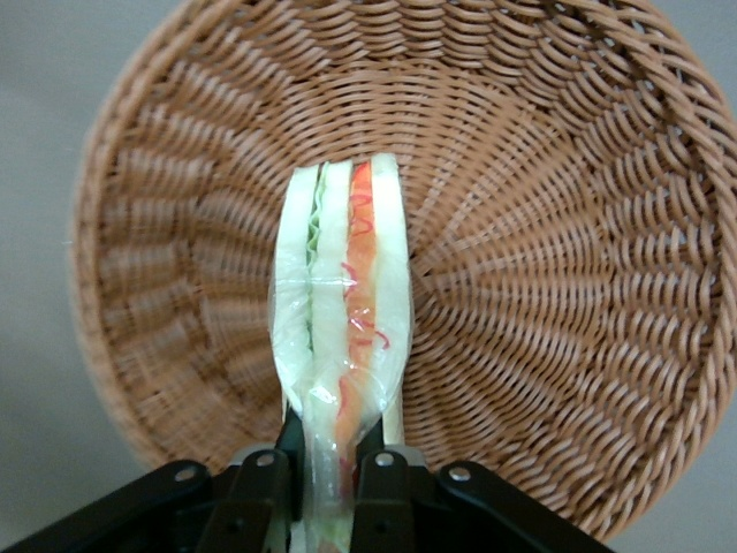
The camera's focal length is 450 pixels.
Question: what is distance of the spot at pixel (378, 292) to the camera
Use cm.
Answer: From where the picture was taken, the spot at pixel (378, 292) is about 16.4 cm away.

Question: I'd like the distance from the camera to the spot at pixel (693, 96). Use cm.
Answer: The distance between the camera and the spot at pixel (693, 96) comes out to 16.2 cm.

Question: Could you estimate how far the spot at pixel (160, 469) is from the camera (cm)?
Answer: The spot at pixel (160, 469) is at a depth of 11.0 cm.

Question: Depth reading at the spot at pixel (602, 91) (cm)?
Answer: Along the camera's viewing axis, the spot at pixel (602, 91) is 18.2 cm out.

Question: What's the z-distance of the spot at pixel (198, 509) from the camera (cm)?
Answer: Judging by eye, the spot at pixel (198, 509) is 10.5 cm from the camera.

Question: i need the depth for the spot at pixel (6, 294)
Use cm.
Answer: The camera sees the spot at pixel (6, 294) at a depth of 26.9 cm.

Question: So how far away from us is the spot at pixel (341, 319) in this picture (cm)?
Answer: In this image, the depth of the spot at pixel (341, 319) is roughly 15.9 cm.

